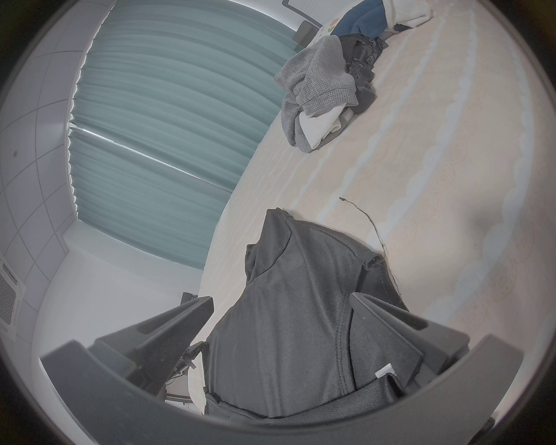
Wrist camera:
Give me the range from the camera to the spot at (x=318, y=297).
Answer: Depth: 5.3 inches.
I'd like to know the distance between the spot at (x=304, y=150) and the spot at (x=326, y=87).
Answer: Somewhere around 5.3 inches.
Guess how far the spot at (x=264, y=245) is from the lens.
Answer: Around 10.2 inches.
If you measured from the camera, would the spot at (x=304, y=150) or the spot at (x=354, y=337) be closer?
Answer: The spot at (x=354, y=337) is nearer.
